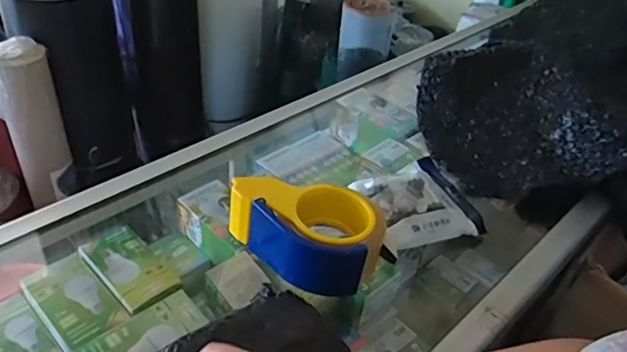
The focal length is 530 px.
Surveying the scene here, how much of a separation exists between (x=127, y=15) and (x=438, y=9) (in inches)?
40.44

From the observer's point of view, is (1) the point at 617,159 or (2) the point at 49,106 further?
(2) the point at 49,106

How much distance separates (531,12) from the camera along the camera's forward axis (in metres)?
1.04

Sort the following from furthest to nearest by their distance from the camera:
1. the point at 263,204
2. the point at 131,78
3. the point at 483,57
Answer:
the point at 131,78 → the point at 483,57 → the point at 263,204

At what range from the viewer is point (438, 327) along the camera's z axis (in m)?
0.67

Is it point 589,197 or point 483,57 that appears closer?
point 589,197

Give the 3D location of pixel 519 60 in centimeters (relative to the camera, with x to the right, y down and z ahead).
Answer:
(28.8, -16.2, 74.8)

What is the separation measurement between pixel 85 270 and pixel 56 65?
2.702ft

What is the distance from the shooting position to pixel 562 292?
2.012ft

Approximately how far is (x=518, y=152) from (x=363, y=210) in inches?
11.13

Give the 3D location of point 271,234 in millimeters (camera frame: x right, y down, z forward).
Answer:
(-38, 53, 481)

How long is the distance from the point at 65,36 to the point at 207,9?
1.517 feet

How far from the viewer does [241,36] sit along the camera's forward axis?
1.67 meters

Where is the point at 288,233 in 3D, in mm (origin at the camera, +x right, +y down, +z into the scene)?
(-22, 51, 468)

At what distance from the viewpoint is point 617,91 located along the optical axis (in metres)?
0.92

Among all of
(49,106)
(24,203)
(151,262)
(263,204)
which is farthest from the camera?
(24,203)

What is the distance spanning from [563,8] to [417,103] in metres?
0.48

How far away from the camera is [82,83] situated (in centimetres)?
132.2

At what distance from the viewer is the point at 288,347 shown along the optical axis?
39.7cm

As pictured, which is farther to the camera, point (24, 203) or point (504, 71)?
point (24, 203)

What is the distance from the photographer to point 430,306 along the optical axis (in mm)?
667

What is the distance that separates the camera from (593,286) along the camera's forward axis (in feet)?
1.93

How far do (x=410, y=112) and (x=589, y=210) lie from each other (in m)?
0.27
